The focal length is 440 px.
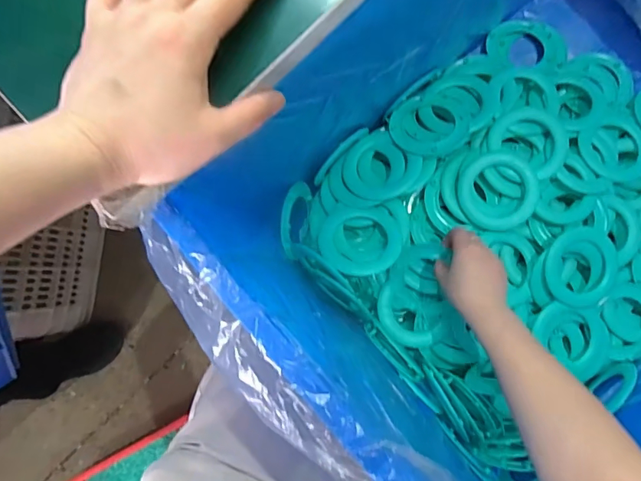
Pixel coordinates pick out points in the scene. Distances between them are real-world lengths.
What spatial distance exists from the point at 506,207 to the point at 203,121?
1.542 ft

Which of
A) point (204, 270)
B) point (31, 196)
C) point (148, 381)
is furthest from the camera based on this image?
point (148, 381)

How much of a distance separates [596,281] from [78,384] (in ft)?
3.49

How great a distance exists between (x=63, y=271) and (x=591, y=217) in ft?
3.19

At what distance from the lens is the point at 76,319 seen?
100.9 centimetres

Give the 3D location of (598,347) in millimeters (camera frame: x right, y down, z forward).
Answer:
(376, 145, 567)

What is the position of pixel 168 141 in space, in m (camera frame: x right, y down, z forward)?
(-0.079, -0.052, 0.241)

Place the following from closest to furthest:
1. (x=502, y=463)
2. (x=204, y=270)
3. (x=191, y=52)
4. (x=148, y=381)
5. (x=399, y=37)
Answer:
1. (x=191, y=52)
2. (x=204, y=270)
3. (x=399, y=37)
4. (x=502, y=463)
5. (x=148, y=381)

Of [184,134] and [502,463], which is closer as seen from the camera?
[184,134]

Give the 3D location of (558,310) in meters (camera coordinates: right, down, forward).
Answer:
(0.318, 0.093, 0.564)

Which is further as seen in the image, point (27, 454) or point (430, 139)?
point (27, 454)

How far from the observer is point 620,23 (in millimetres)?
662

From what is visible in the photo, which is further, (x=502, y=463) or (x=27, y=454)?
(x=27, y=454)

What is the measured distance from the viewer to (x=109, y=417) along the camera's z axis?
102.7 centimetres

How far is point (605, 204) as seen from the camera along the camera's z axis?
1.880 ft

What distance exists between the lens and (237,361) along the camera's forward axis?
0.32 meters

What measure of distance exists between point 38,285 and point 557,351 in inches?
36.23

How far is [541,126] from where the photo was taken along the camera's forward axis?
23.33 inches

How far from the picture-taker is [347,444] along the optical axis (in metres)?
0.30

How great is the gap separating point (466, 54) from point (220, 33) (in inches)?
20.93

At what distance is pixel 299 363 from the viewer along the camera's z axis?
0.31 metres

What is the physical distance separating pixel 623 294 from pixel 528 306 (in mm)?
136

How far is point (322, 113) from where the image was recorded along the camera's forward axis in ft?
1.52
